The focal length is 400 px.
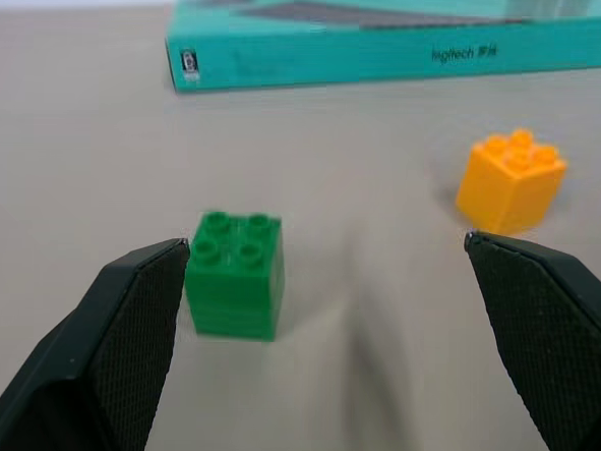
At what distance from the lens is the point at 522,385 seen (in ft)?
0.26

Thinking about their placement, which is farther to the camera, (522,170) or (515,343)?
(522,170)

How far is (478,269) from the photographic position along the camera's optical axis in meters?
0.10

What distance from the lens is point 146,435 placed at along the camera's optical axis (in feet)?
0.23

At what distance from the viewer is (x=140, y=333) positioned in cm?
7.0

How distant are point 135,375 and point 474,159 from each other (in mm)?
173

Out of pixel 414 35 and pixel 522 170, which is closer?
pixel 522 170

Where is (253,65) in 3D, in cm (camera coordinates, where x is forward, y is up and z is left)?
(32.4, 12.9, 3.8)

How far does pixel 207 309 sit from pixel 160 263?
6.4 cm

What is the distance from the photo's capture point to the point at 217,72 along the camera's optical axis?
32.2 cm

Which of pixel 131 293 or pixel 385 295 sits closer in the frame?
pixel 131 293

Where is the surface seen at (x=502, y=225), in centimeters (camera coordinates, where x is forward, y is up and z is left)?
(18.6, 0.0, -9.3)

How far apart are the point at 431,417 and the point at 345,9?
1.206ft

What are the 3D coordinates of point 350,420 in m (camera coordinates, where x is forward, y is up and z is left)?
(0.124, -0.061, -0.015)

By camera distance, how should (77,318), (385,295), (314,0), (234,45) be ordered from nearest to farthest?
(77,318) < (385,295) < (234,45) < (314,0)

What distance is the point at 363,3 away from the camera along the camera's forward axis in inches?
15.83

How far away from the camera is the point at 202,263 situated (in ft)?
0.43

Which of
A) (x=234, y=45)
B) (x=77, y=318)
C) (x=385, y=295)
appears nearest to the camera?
(x=77, y=318)

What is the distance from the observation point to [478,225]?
0.20 metres

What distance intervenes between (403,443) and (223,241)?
0.09 meters

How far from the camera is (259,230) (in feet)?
0.45

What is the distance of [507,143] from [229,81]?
222mm

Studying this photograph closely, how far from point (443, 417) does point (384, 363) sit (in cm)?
2.5
